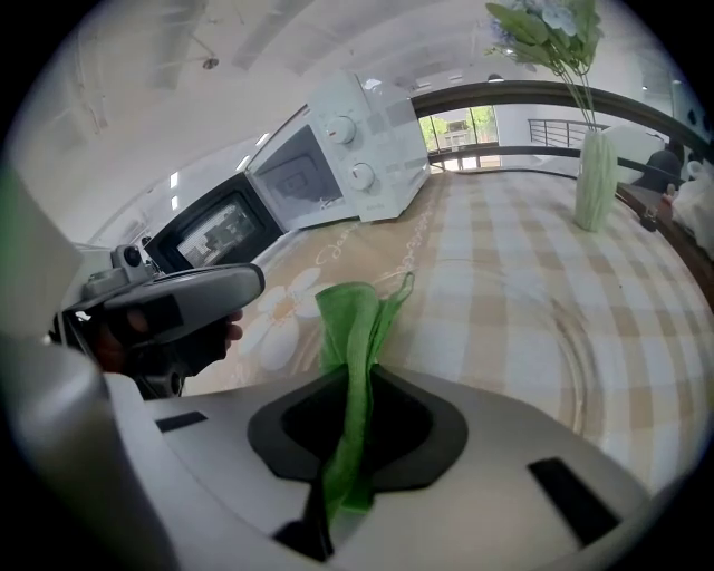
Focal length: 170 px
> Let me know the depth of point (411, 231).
Estimated at 10.1 inches.
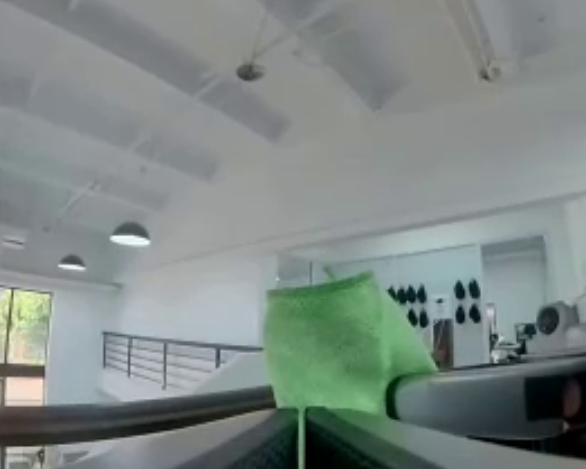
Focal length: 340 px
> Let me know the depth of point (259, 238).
Estimated at 166.9 inches.
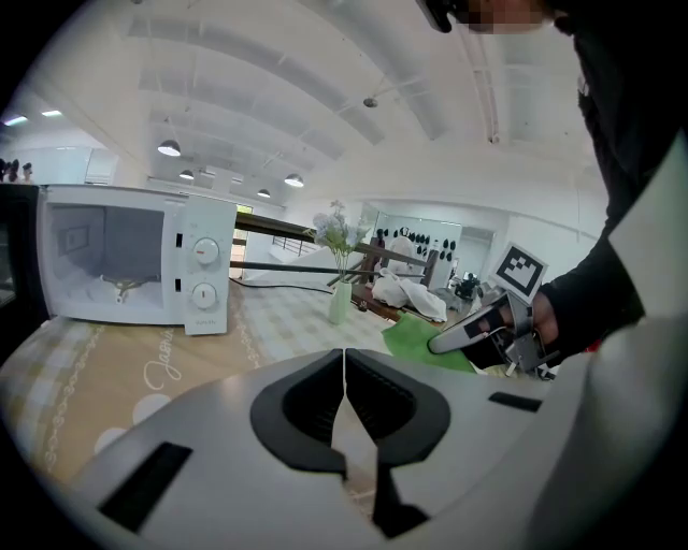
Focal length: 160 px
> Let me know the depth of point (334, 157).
Estimated at 159.4 inches.
